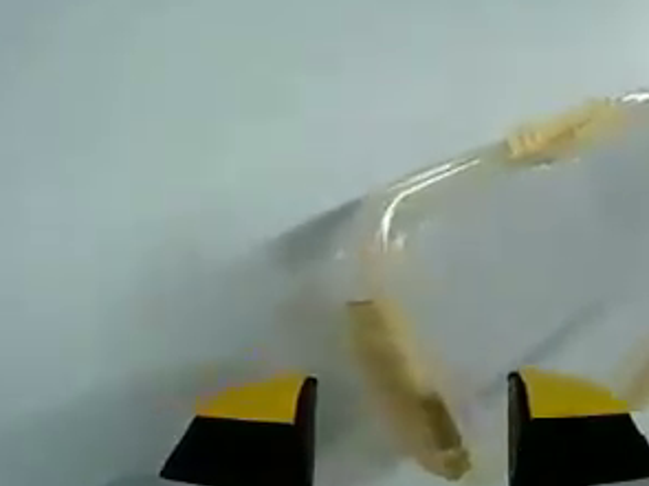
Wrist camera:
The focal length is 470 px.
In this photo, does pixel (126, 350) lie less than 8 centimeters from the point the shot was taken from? no
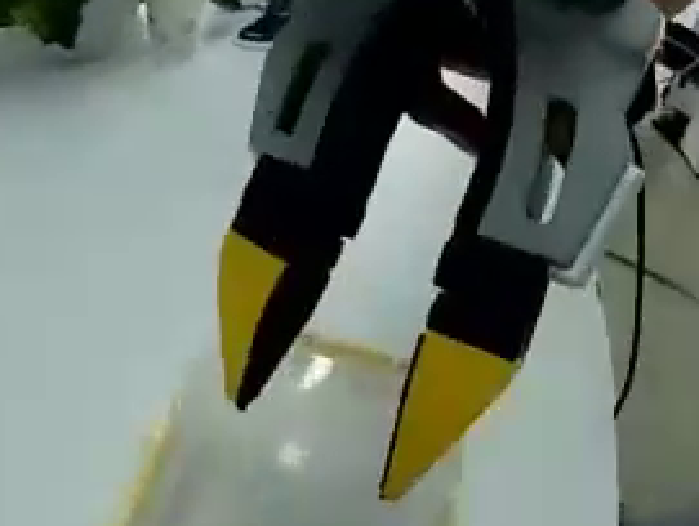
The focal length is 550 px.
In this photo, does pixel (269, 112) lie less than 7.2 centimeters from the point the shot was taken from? no
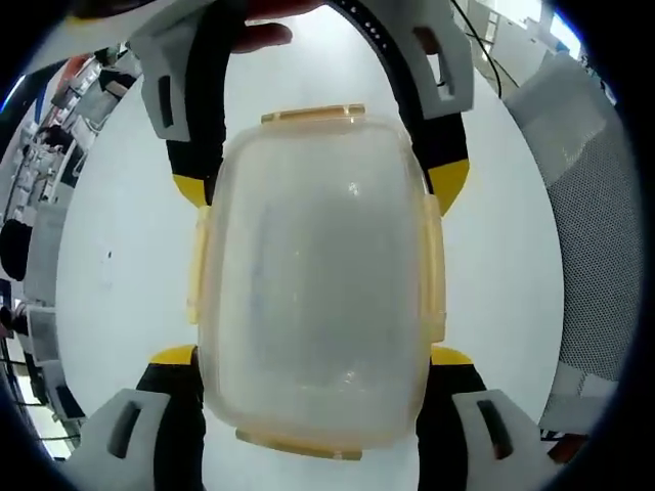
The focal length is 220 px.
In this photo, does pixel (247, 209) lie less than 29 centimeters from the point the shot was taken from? yes
